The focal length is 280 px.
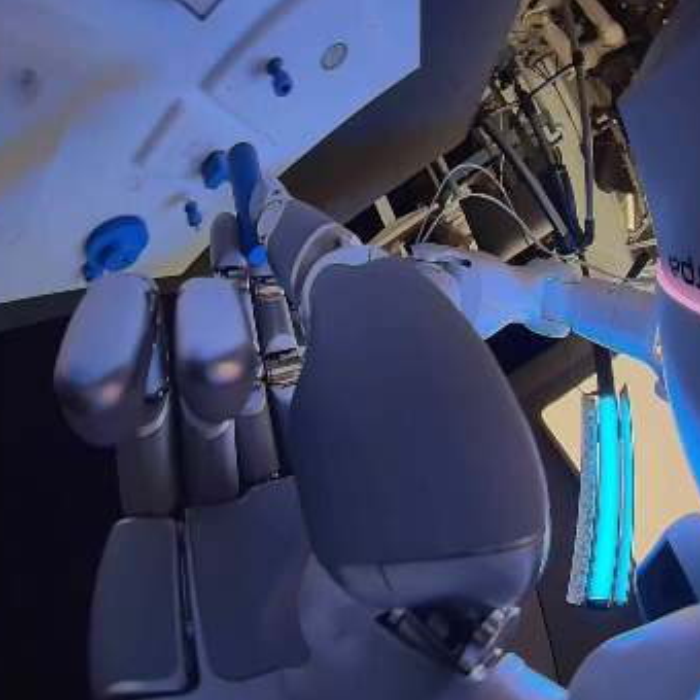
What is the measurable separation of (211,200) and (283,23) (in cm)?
17.0

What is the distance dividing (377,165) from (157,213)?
0.377 metres

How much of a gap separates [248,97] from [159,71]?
6.9 centimetres

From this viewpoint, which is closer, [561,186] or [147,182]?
[147,182]

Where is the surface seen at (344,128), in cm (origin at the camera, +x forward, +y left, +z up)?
(27.8, 0.3, 20.3)

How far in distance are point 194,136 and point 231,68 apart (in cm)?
5.6

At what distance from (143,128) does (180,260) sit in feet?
0.692

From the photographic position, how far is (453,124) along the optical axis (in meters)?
0.450

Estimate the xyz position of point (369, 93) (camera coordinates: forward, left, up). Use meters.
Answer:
(0.236, -0.024, 0.210)

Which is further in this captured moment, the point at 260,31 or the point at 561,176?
the point at 561,176

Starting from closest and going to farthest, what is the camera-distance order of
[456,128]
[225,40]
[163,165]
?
[225,40] < [163,165] < [456,128]

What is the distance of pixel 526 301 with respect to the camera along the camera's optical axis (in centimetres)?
40.4

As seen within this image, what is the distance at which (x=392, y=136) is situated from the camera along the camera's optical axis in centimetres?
36.8

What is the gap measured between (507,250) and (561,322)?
1.131 metres

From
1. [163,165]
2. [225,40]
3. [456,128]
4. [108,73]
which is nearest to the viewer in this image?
[108,73]

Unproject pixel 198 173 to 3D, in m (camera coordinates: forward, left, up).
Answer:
(0.196, 0.130, 0.120)

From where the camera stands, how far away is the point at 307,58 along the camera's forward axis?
0.489 feet

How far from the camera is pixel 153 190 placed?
175 millimetres

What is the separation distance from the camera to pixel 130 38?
69 mm

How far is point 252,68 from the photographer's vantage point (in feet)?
0.432

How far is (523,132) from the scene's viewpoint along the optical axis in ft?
2.051

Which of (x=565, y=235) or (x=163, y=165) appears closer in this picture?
(x=163, y=165)

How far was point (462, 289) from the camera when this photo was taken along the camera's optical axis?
14.06 inches
